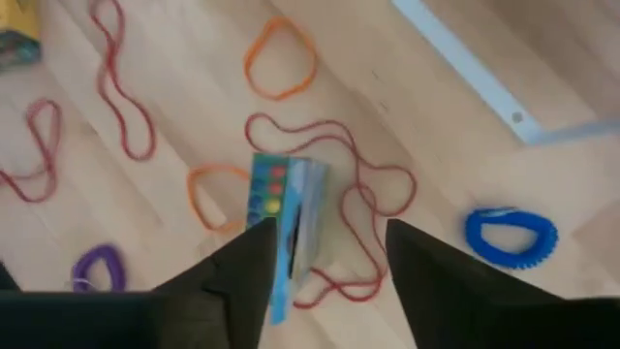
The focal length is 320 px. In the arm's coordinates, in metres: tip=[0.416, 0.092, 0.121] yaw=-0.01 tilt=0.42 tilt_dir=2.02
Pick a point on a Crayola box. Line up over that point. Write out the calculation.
Crayola box: pixel (20, 44)
Going straight down, the gripper lands at: (354, 204)
Gap right in the picture: about -0.289 m
Gap up in the picture: about 0.138 m
Picture right, in the arm's axes = (cos(yaw), sin(yaw)) = (cos(-0.01), sin(-0.01)) = (1.000, -0.010)
Picture up, in the arm's axes = (-sin(yaw), cos(yaw)) = (0.010, 1.000)
Move = gap right * picture right + gap up * picture up = -0.289 * (1.000, -0.010) + 0.138 * (0.010, 1.000) = (-0.288, 0.141) m
New position = tip + move = (0.416, 0.092) + (-0.288, 0.141) = (0.128, 0.233) m
Distance to move = sqrt((-0.288)^2 + 0.141^2) = 0.321 m
Lined up already (within 0.02 m)? 0.321 >= 0.02, so no
